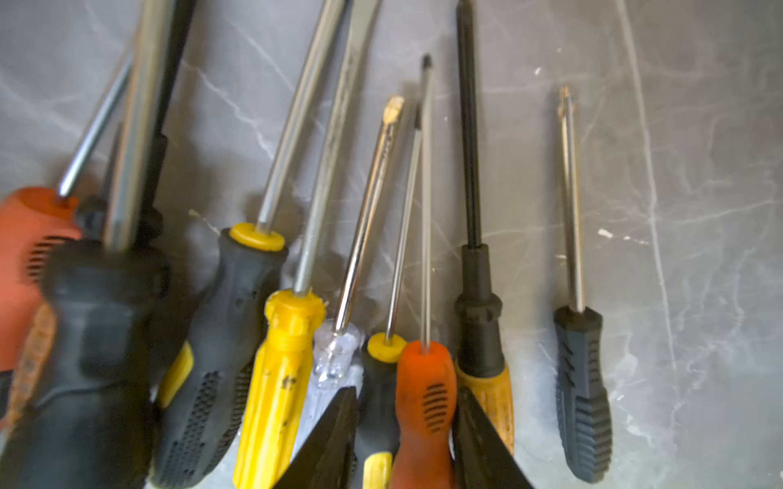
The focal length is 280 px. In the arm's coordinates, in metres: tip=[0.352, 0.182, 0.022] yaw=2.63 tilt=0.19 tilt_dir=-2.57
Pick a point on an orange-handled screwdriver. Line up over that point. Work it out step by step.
Orange-handled screwdriver: pixel (427, 402)
Where the gripper would land: (397, 401)
Gap right in the picture ≈ 0.008 m
Gap up in the picture ≈ 0.011 m
Picture right, in the arm's axes = (cos(yaw), sin(yaw)) = (cos(2.63), sin(2.63)) = (-0.872, 0.490)
Picture up, in the arm's axes = (-sin(yaw), cos(yaw)) = (-0.490, -0.872)
Move = gap right · picture right + gap up · picture up = 0.008 · (-0.872, 0.490) + 0.011 · (-0.490, -0.872) = (-0.012, -0.006) m
Target = tip + move = (0.352, 0.182) + (-0.012, -0.006) = (0.340, 0.176) m
Distance to move = √((-0.012)² + (-0.006)²) = 0.013 m
Lined up to begin with (within 0.02 m)? 0.013 < 0.02, so yes
